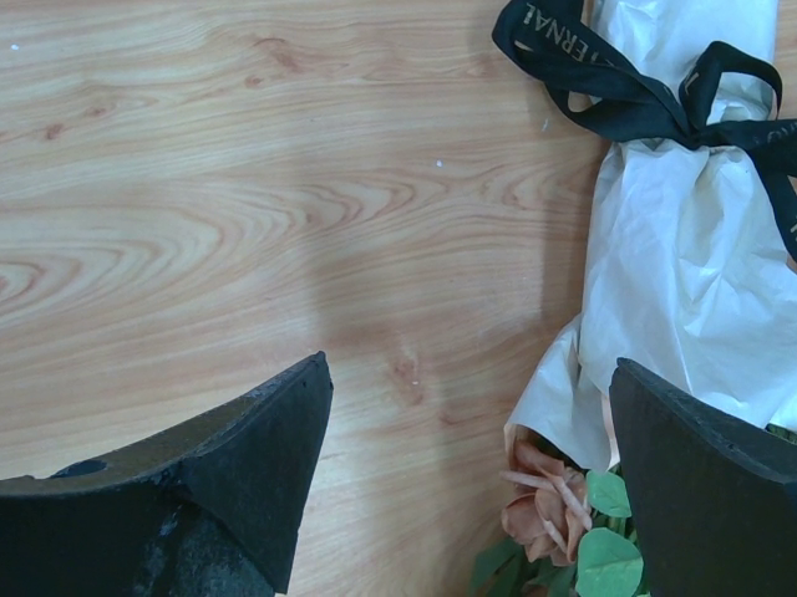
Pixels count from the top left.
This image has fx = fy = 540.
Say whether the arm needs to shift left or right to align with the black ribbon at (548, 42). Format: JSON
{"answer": "right"}
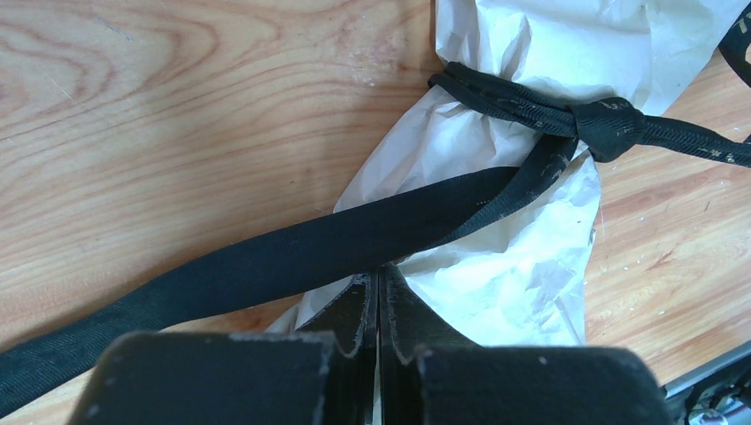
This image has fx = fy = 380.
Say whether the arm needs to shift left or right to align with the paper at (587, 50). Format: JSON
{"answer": "right"}
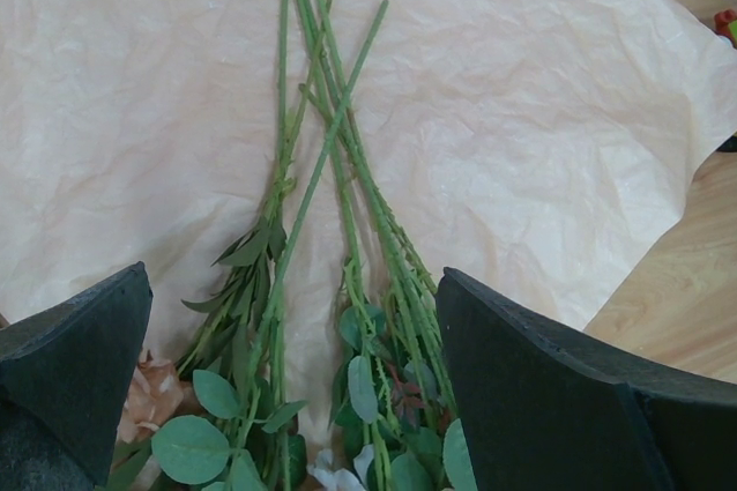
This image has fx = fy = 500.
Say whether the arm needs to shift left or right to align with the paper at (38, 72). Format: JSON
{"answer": "left"}
